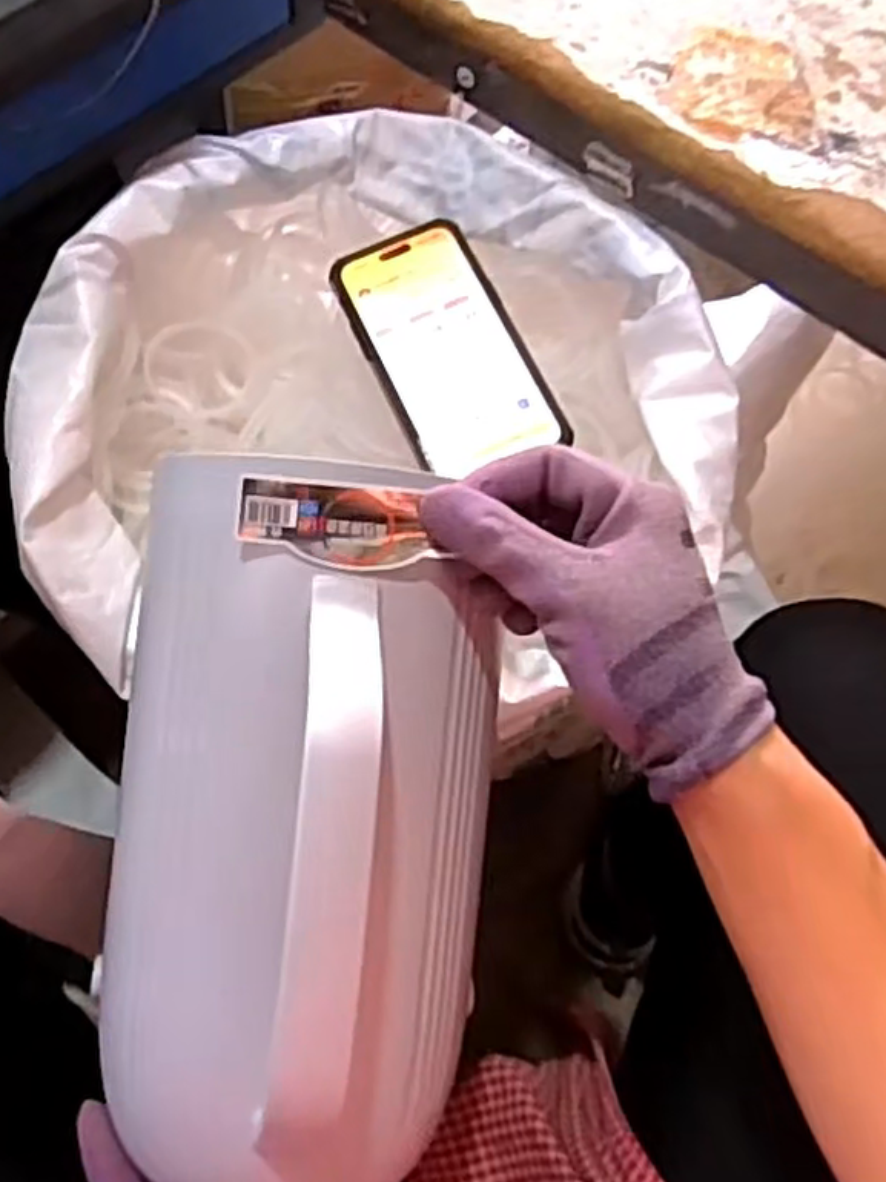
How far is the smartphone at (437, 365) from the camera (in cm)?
56.6
